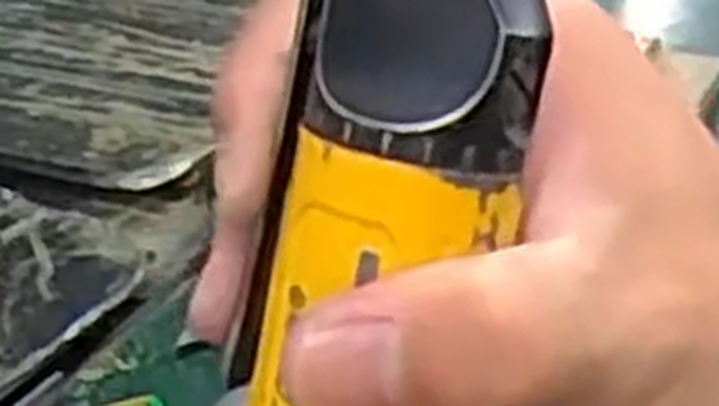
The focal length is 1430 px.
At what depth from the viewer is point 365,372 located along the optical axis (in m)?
0.195

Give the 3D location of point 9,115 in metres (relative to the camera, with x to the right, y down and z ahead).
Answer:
(-0.149, -0.037, 0.601)

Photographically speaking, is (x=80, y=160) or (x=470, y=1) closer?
(x=470, y=1)

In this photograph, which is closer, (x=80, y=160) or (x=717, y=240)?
(x=717, y=240)

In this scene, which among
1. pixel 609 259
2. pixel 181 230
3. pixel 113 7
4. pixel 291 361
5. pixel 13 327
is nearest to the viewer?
pixel 291 361

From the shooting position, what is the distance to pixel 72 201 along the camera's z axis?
21.68 inches

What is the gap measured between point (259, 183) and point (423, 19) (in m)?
0.037

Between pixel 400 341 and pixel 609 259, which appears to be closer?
pixel 400 341

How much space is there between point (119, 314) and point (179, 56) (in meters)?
0.237

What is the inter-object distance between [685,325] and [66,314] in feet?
0.920

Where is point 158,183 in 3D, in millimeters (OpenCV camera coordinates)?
(-79, -8, 561)

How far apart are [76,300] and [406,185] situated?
0.292 metres

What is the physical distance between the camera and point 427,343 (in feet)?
0.638

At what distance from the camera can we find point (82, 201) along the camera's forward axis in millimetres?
552

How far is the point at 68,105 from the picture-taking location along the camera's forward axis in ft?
2.035

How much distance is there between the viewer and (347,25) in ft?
0.689

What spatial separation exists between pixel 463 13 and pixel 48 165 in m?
0.386

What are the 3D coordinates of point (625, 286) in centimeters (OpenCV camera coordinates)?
(4.0, 1.2, 22.0)

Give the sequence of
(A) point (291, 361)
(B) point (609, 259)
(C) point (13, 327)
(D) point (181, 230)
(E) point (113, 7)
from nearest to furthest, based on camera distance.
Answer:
1. (A) point (291, 361)
2. (B) point (609, 259)
3. (C) point (13, 327)
4. (D) point (181, 230)
5. (E) point (113, 7)

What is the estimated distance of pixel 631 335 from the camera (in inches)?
8.51

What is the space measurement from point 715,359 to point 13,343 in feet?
0.892

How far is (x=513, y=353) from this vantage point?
0.194 m

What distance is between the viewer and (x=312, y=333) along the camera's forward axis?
0.194 meters
